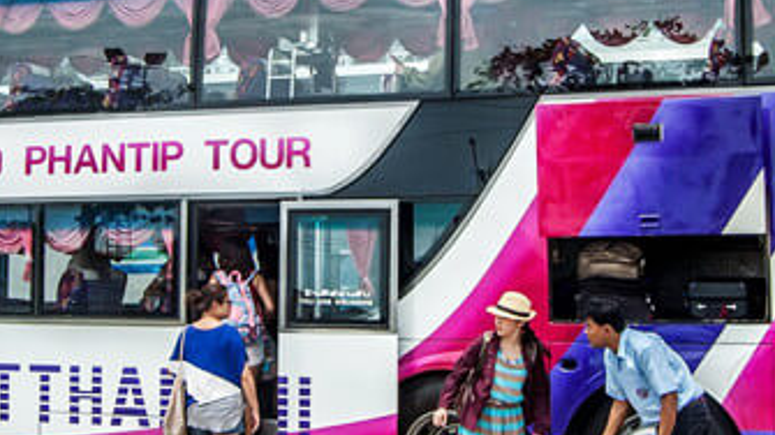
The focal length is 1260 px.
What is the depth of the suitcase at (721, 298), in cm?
798.8
